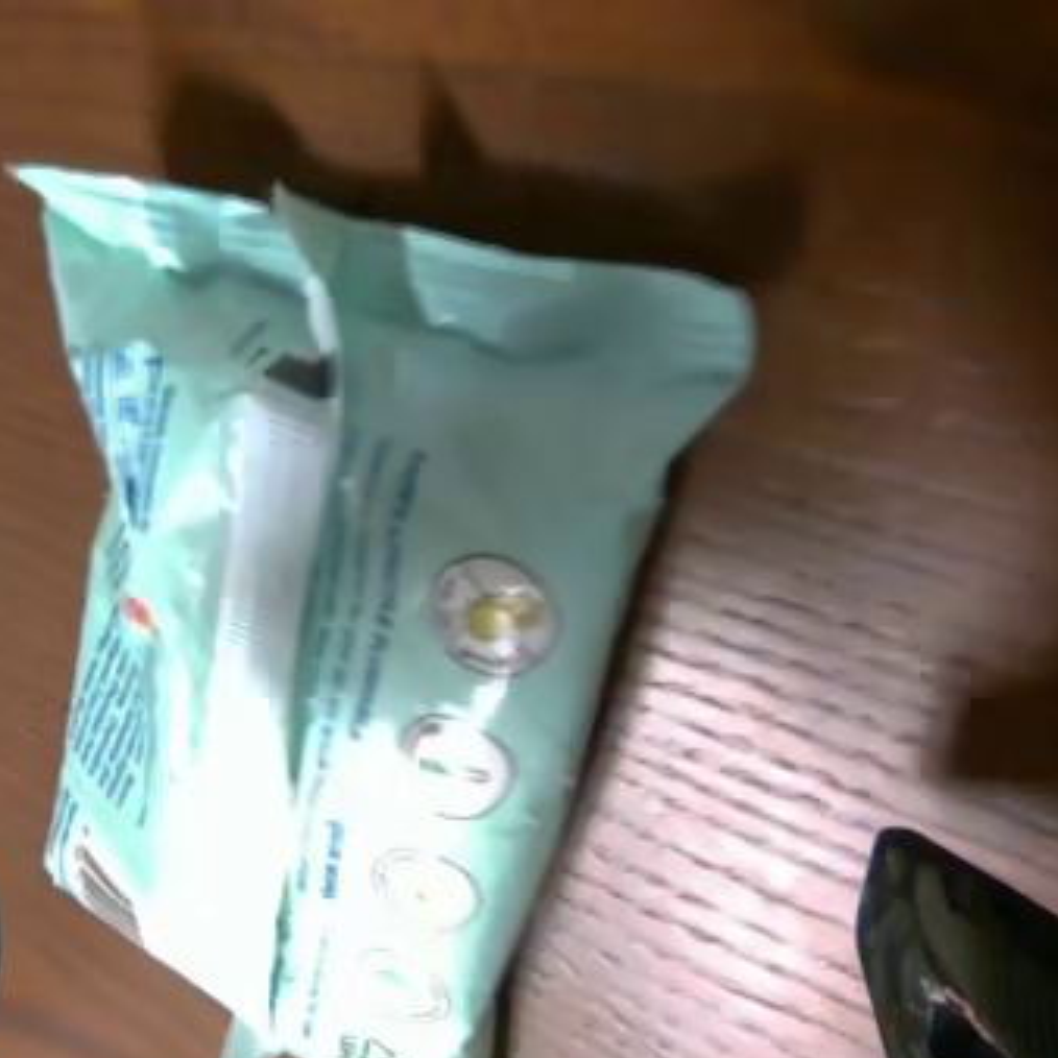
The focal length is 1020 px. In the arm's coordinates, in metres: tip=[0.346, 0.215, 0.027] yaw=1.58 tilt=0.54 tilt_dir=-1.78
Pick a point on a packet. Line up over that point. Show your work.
Packet: pixel (402, 405)
Spot straight below the gripper: (492, 837)
Error right in the image ≈ -0.011 m
Error up in the image ≈ 0.046 m
Image right, in the arm's axes = (cos(yaw), sin(yaw)) = (cos(1.58), sin(1.58)) = (-0.009, 1.000)
Image up, in the arm's axes = (-sin(yaw), cos(yaw)) = (-1.000, -0.009)
Move = error right · image right + error up · image up = -0.011 · (-0.009, 1.000) + 0.046 · (-1.000, -0.009) = (-0.046, -0.011) m
New position = tip + move = (0.346, 0.215) + (-0.046, -0.011) = (0.300, 0.204) m
Length of the move = √((-0.046)² + (-0.011)²) = 0.047 m
Lined up before the move (within 0.02 m)? 0.047 ≥ 0.02, so no
